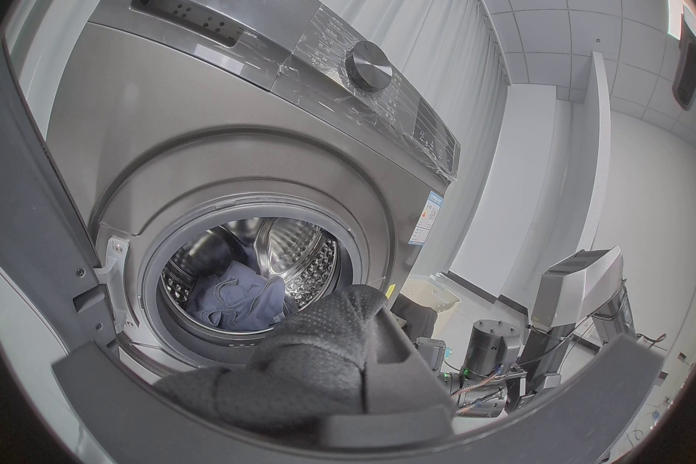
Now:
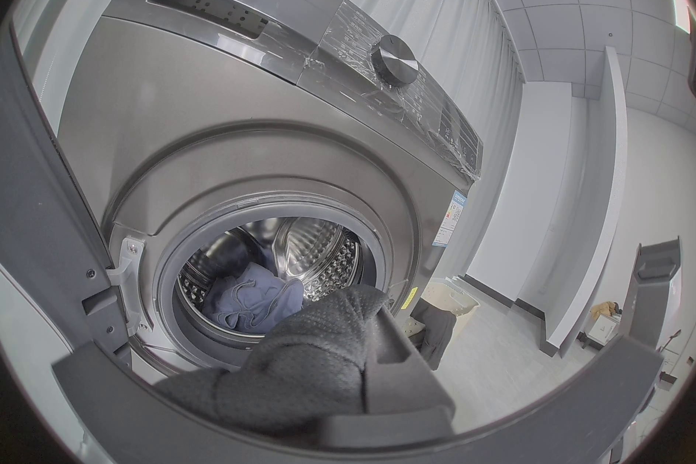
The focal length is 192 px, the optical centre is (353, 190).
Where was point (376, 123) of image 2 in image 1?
[349, 127]
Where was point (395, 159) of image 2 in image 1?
[369, 161]
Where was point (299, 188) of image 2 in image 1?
[274, 190]
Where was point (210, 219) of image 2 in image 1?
[190, 220]
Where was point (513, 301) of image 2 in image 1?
[496, 298]
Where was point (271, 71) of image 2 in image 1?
[246, 78]
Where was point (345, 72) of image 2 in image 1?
[319, 78]
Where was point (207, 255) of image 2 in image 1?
[190, 254]
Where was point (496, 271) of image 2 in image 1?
[479, 268]
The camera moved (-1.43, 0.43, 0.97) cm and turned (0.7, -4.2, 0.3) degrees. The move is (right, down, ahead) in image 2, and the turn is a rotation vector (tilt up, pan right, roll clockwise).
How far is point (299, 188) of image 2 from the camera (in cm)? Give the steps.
Match in image 1: (274, 190)
Lens distortion: small
With the camera's turn undone = (274, 190) rotated by (-0.7, 4.2, -0.3) degrees = (290, 193)
Parallax in x = 290 - 299 = -9 px, too small to triangulate
Estimated depth: about 19.2 cm
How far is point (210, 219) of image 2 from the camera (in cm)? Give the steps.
Match in image 1: (190, 220)
Lens distortion: too large to triangulate
Estimated depth: about 14.7 cm
